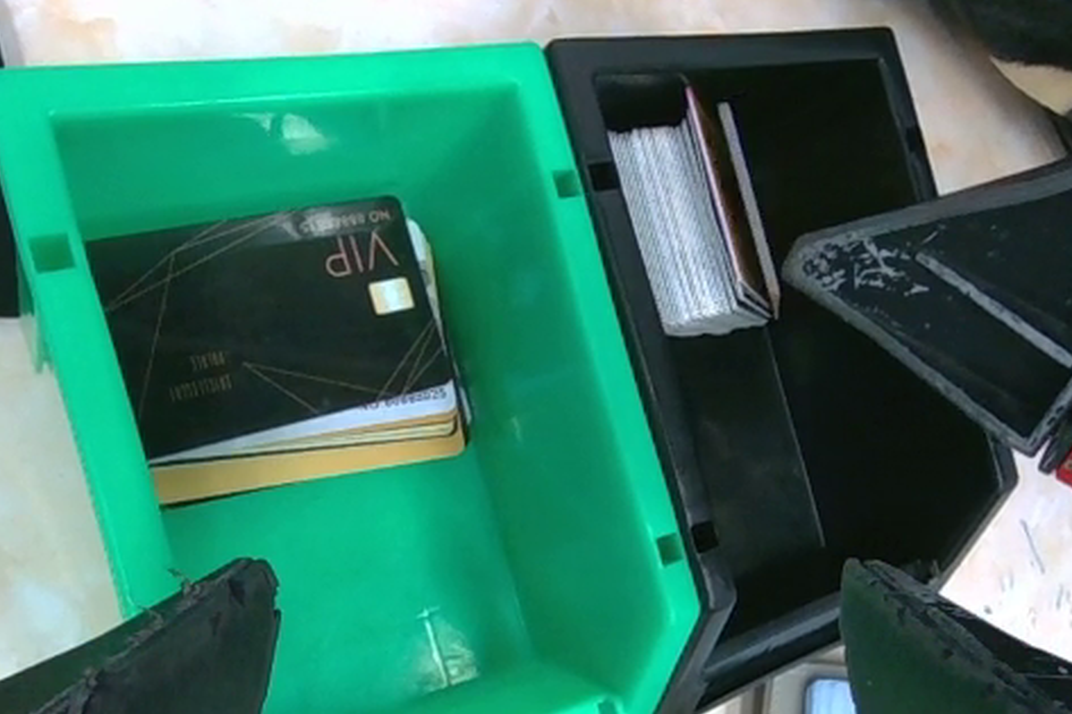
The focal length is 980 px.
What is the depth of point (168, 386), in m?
0.233
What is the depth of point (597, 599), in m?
0.253
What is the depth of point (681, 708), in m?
0.268
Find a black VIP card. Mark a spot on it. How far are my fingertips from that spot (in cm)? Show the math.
Where the fingertips would meet: at (555, 587), depth ≈ 14.9 cm
Black VIP card: at (268, 311), depth ≈ 24.5 cm
Ahead = object depth - fingertip depth = 24.5 - 14.9 = 9.6 cm
Right of the fingertips ≈ -7.2 cm
Down from the fingertips ≈ -5.6 cm
Straight-line distance = √(ahead² + right² + down²) = √(9.6² + (-7.2)² + (-5.6)²) = 13.2 cm
